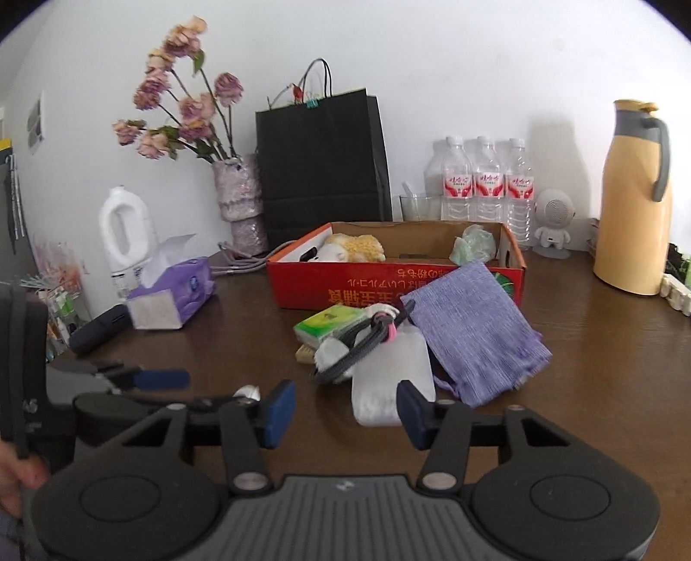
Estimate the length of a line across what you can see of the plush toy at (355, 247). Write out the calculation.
Actual span ≈ 10.4 cm
Endpoints: (321, 247), (382, 248)
Span in the image = √((382 - 321)² + (248 - 247)²) = 61 px
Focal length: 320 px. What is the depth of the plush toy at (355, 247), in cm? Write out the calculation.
Depth = focal length · actual span / span in the image = 320 · 10.4 / 61 = 54.6 cm
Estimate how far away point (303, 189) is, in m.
0.610
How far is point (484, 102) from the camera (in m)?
0.511
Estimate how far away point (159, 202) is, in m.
0.840
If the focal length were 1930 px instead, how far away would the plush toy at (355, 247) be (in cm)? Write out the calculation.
Depth = focal length · actual span / span in the image = 1930 · 10.4 / 61 = 329.0 cm
